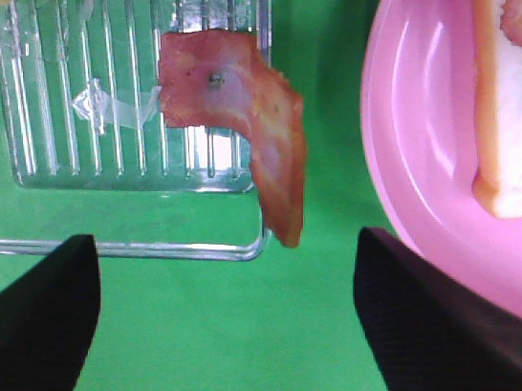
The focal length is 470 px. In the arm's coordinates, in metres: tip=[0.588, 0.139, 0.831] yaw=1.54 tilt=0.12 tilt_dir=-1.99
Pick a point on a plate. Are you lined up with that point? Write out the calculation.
Plate: at (418, 84)
Spot straight below the gripper: (244, 144)
Error right in the picture ≈ 0.069 m
Error up in the picture ≈ 0.032 m
Picture right, in the arm's axes = (cos(yaw), sin(yaw)) = (cos(1.54), sin(1.54)) = (0.031, 1.000)
Picture up, in the arm's axes = (-sin(yaw), cos(yaw)) = (-1.000, 0.031)
Move = error right × picture right + error up × picture up = 0.069 × (0.031, 1.000) + 0.032 × (-1.000, 0.031) = (-0.030, 0.070) m
Target = tip + move = (0.588, 0.139) + (-0.030, 0.070) = (0.558, 0.209) m
Distance to move = √((-0.030)² + 0.070²) = 0.076 m
Lined up (within 0.02 m)? 0.076 ≥ 0.02, so no
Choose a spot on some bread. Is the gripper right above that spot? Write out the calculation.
Bread: at (503, 111)
Spot straight below the gripper: (244, 144)
Error right in the picture ≈ 0.095 m
Error up in the picture ≈ 0.026 m
Picture right, in the arm's axes = (cos(yaw), sin(yaw)) = (cos(1.54), sin(1.54)) = (0.031, 1.000)
Picture up, in the arm's axes = (-sin(yaw), cos(yaw)) = (-1.000, 0.031)
Move = error right × picture right + error up × picture up = 0.095 × (0.031, 1.000) + 0.026 × (-1.000, 0.031) = (-0.023, 0.096) m
Target = tip + move = (0.588, 0.139) + (-0.023, 0.096) = (0.565, 0.235) m
Distance to move = √((-0.023)² + 0.096²) = 0.099 m
Lined up (within 0.02 m)? 0.099 ≥ 0.02, so no
